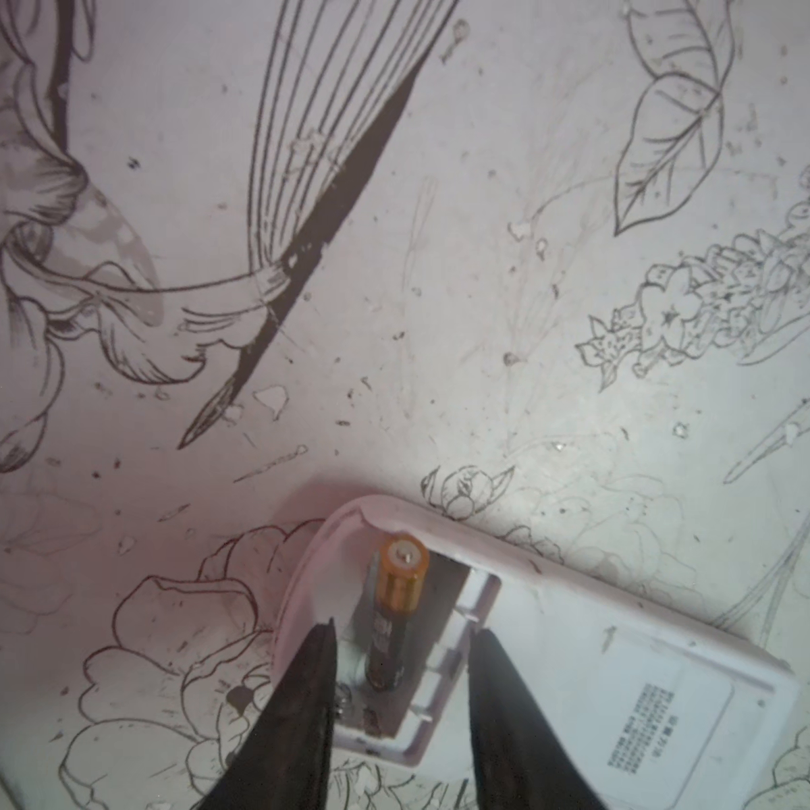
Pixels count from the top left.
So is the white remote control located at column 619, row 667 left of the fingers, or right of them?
right
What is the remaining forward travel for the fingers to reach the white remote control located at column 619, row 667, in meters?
0.015 m
